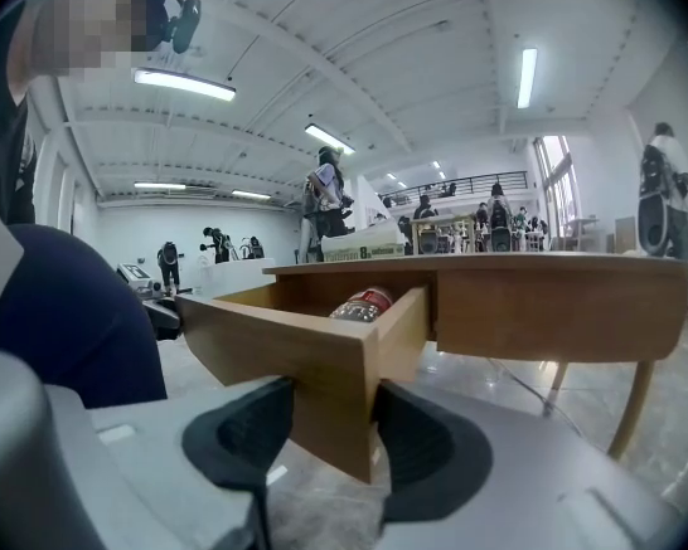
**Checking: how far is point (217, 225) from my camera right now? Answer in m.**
4.864m.

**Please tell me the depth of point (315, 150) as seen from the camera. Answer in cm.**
379.5cm.

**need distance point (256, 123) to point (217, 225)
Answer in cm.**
338.1cm.

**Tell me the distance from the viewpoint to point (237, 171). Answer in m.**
4.044m.

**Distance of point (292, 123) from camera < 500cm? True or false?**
True.

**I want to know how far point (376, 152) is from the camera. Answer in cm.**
410.6cm.

